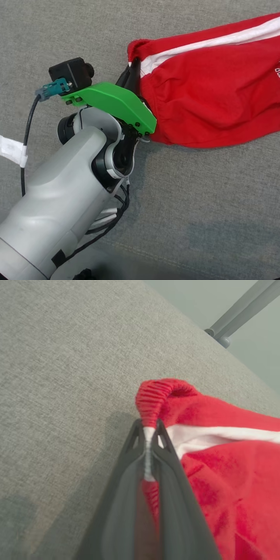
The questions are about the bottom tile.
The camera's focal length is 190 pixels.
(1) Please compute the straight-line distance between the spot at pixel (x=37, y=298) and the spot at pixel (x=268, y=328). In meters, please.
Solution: 0.607m
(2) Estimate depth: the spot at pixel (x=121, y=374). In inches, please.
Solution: 6.1in
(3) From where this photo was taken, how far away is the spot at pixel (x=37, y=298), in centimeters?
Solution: 14.7cm
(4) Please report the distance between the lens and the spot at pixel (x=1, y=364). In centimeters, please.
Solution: 11.7cm
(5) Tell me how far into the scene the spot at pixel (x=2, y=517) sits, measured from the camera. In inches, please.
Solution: 3.7in
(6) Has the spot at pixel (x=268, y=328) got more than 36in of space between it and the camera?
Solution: no
